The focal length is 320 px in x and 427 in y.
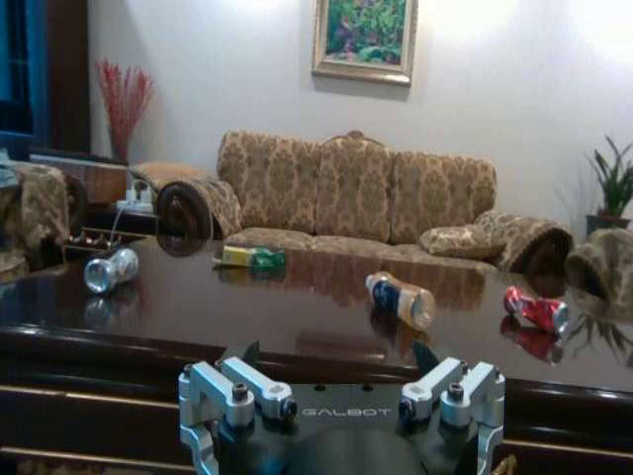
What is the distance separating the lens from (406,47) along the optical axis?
254.6 cm

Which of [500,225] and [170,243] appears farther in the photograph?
[500,225]

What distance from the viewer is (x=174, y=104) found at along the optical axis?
263.0cm

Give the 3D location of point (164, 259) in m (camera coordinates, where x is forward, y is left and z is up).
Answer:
(0.990, 0.481, -0.039)

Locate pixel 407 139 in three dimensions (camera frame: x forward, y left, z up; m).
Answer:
(2.627, -0.726, 0.640)

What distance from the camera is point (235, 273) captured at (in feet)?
3.04

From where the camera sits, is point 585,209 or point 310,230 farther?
point 585,209

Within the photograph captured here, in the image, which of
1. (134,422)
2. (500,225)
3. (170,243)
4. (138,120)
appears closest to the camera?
(134,422)

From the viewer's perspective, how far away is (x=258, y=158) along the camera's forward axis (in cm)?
235.9

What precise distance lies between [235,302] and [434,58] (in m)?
2.46

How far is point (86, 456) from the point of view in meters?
0.60

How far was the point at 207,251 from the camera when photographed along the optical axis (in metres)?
1.15

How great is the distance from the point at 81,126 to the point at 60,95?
23.2 centimetres

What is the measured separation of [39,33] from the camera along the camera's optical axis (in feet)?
7.19

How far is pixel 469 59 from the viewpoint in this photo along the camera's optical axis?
2552 millimetres

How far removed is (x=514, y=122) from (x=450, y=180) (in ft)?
2.65

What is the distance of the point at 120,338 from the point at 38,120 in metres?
2.52

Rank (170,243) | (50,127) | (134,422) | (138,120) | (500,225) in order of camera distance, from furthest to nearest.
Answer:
(138,120)
(50,127)
(500,225)
(170,243)
(134,422)

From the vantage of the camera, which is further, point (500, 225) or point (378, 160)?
point (378, 160)

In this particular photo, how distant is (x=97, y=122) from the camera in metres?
2.66

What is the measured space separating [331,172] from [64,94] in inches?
80.81

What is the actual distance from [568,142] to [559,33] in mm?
652

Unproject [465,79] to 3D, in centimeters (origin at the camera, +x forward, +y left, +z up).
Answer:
(256.8, -117.5, 98.7)
